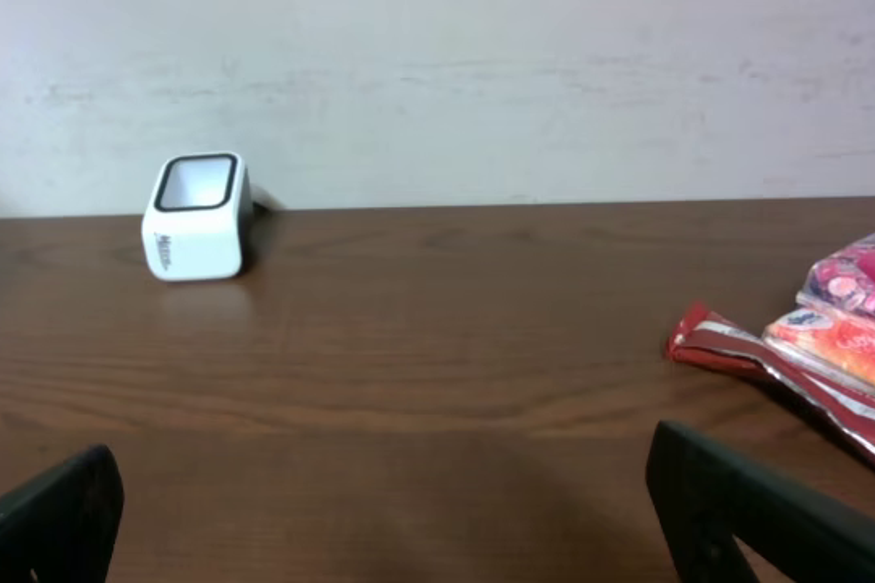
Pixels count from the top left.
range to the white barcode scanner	474 millimetres.
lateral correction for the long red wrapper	Right: 220 millimetres.
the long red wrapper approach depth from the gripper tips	224 millimetres.
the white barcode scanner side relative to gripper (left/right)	Left.
